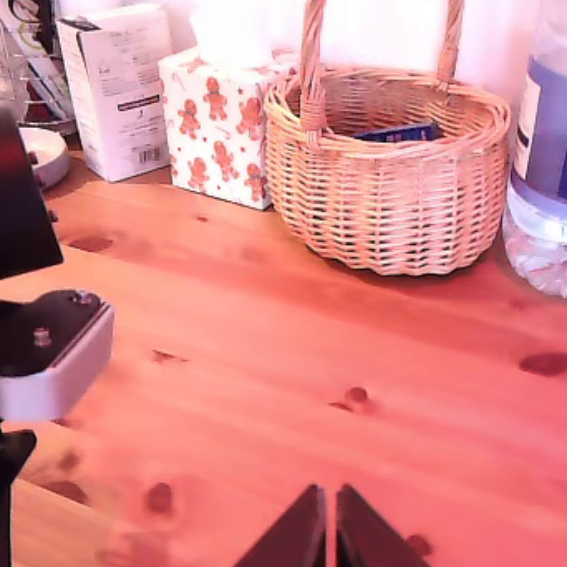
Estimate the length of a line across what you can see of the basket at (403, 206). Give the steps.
Actual size ≈ 19.4 cm
Edge pixels: (266, 111), (509, 111)
Size in the image = 509 - 266 = 243 px
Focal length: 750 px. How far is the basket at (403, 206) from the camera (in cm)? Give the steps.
Distance from the camera = focal length * actual size / size in the image = 750 * 19.4 / 243 = 59.9 cm
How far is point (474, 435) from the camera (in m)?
0.48
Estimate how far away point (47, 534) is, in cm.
41.5
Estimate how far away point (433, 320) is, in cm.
57.7
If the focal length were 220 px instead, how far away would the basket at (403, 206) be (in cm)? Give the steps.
Distance from the camera = focal length * actual size / size in the image = 220 * 19.4 / 243 = 17.6 cm
